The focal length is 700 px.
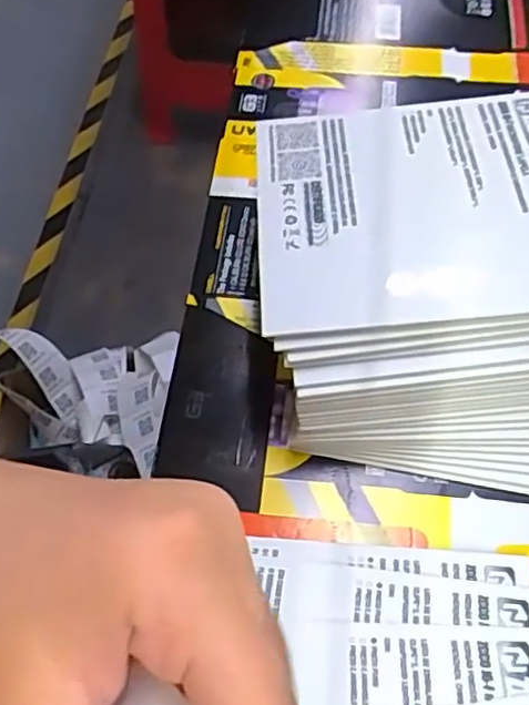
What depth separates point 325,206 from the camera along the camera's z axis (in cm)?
26.5

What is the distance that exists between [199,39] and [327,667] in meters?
1.53

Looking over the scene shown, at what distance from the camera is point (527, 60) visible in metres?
0.38

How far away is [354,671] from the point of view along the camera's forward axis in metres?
0.20

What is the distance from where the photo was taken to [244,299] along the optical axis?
300 millimetres

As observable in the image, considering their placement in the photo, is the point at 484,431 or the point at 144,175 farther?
the point at 144,175

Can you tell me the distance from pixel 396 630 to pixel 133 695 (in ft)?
0.33

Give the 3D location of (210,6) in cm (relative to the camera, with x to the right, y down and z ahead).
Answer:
(-10.6, -68.2, 144.2)

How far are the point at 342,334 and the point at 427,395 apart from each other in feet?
0.12

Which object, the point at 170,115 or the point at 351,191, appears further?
the point at 170,115

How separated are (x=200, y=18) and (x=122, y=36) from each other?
0.56 metres

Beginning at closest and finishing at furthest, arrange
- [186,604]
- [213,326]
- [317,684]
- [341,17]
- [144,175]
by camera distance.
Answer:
1. [186,604]
2. [317,684]
3. [213,326]
4. [341,17]
5. [144,175]

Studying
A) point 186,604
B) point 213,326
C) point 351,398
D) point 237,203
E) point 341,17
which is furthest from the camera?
point 341,17

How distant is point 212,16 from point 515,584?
1464mm

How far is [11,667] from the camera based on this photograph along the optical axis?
12.2cm

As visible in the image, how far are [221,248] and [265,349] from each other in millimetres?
58

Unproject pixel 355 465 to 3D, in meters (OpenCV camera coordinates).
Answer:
(0.034, 0.042, 0.257)

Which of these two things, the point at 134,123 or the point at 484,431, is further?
the point at 134,123

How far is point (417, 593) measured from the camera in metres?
0.22

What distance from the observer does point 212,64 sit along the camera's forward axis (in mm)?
1472

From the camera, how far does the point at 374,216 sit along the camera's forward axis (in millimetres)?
262

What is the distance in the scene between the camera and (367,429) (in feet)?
0.81

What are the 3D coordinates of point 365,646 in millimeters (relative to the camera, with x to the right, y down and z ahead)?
(31, 90, 209)
